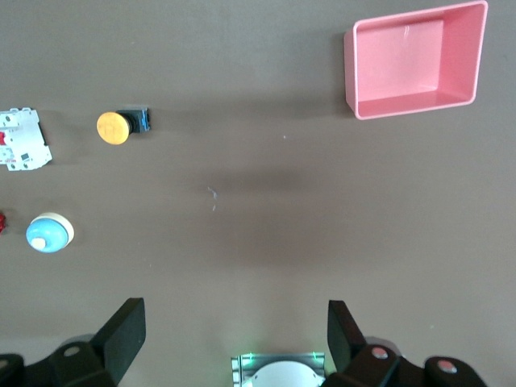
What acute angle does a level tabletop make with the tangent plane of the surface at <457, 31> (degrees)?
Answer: 86°
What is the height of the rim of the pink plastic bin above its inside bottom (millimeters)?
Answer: 67mm
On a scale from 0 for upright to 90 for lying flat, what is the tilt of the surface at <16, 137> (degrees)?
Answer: 1°
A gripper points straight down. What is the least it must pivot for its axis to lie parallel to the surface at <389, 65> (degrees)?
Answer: 89°
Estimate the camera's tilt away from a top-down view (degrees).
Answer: 24°
